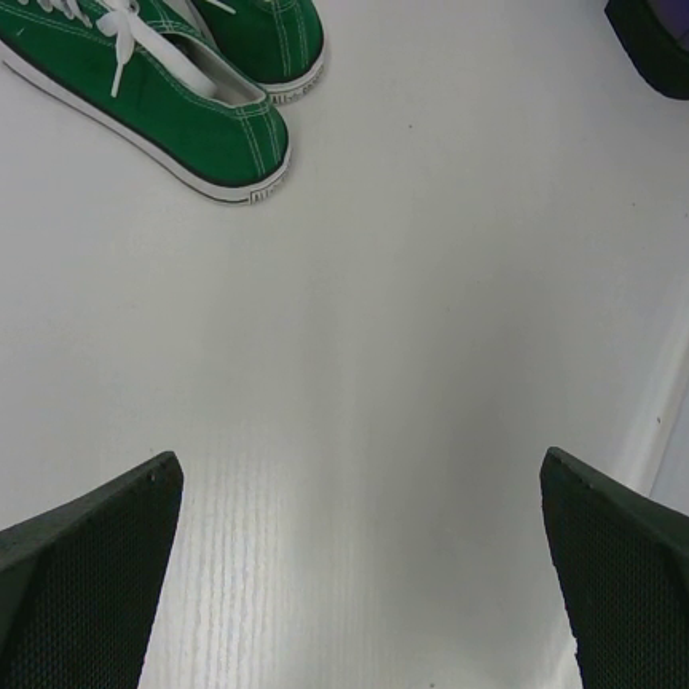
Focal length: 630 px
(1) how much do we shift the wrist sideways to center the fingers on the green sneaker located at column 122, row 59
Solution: 0.121 meters to the left, roughly.
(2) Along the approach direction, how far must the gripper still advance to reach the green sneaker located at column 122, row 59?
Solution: About 0.249 meters along the axis.
